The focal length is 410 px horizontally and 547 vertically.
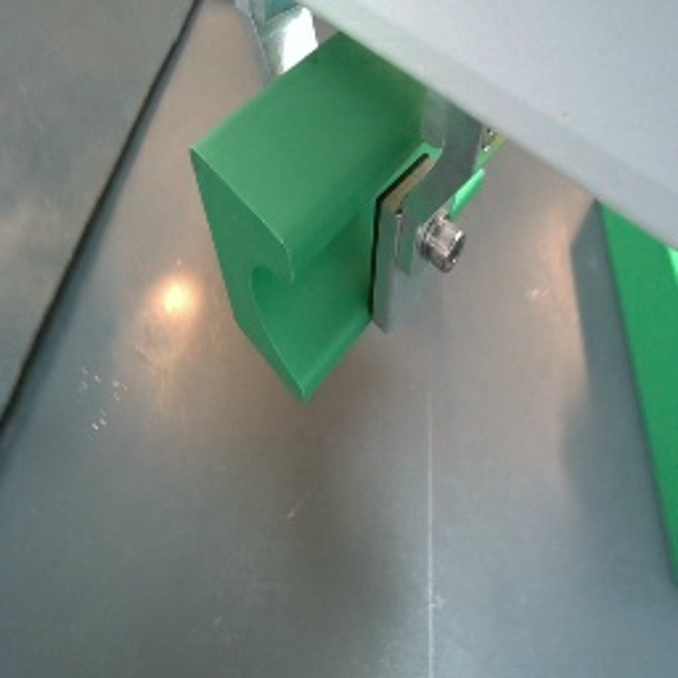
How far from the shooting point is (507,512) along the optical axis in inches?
9.04

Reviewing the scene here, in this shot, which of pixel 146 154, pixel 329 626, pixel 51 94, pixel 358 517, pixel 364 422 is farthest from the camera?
pixel 146 154

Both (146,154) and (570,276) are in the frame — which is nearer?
(570,276)

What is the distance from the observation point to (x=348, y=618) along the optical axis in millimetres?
205

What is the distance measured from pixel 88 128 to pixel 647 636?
0.430 metres

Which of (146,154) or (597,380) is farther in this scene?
(146,154)

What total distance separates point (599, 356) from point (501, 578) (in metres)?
0.138

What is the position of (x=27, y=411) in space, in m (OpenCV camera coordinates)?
(-0.182, 0.033, 0.245)

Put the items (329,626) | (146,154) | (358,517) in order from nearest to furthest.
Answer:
(329,626) < (358,517) < (146,154)

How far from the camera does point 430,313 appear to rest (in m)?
0.285

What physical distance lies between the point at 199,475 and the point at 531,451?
194mm

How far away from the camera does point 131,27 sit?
1.198 feet

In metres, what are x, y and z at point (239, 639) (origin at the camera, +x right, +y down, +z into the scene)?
(-0.045, 0.110, 0.200)

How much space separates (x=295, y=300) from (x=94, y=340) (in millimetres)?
190

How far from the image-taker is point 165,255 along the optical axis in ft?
0.979

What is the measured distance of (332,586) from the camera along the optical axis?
0.693 feet

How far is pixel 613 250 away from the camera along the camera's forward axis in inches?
12.05

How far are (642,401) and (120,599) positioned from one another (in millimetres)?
313

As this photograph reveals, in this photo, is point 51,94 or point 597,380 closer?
point 597,380

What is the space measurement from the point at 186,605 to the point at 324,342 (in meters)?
0.136

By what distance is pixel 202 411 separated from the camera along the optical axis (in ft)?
0.817

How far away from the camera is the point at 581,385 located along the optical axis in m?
0.265

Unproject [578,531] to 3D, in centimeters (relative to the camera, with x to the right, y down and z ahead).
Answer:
(13.7, 8.0, 22.6)
